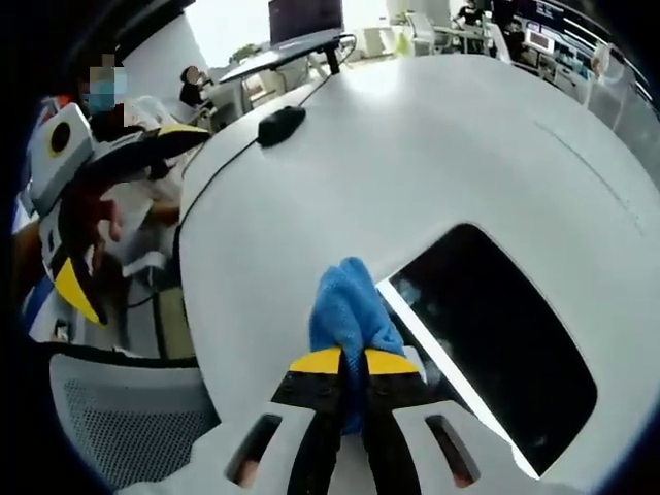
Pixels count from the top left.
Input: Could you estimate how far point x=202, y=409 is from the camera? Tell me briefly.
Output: In this image, the depth of point x=202, y=409 is roughly 12.8 centimetres.
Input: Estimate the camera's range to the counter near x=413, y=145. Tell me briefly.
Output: The camera sees the counter near x=413, y=145 at a depth of 22.0 centimetres.
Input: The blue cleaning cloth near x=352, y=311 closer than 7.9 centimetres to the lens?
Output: nope
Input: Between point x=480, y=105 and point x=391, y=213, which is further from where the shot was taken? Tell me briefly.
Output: Ranking point x=391, y=213 and point x=480, y=105 by depth, the farther comes out as point x=480, y=105.
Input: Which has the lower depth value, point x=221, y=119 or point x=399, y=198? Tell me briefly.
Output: Comparing point x=221, y=119 and point x=399, y=198, the smaller distance from the camera belongs to point x=399, y=198.
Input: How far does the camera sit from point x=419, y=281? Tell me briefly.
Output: Point x=419, y=281 sits 14.4 centimetres from the camera.
